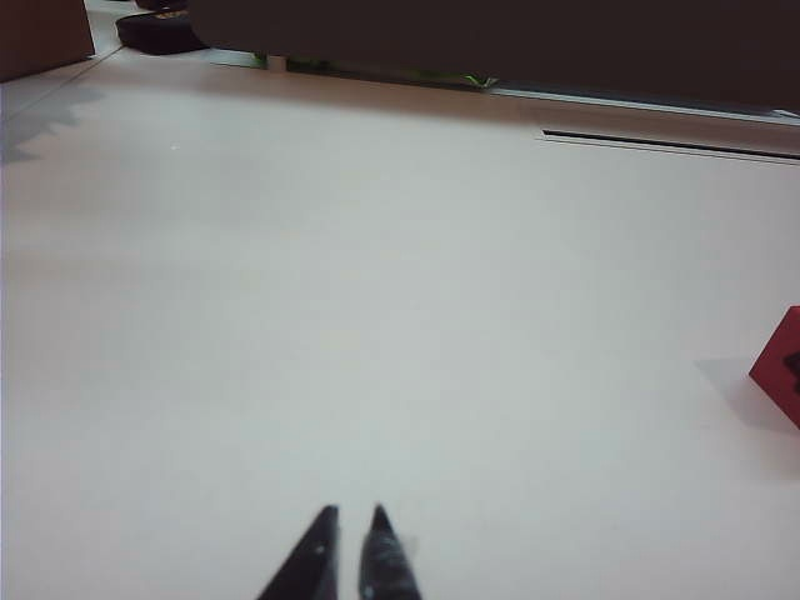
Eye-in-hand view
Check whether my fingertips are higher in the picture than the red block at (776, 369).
no
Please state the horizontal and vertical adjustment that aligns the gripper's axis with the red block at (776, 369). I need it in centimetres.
right by 21.2 centimetres, down by 10.9 centimetres
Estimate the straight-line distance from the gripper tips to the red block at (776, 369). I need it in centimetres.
about 31.1 centimetres
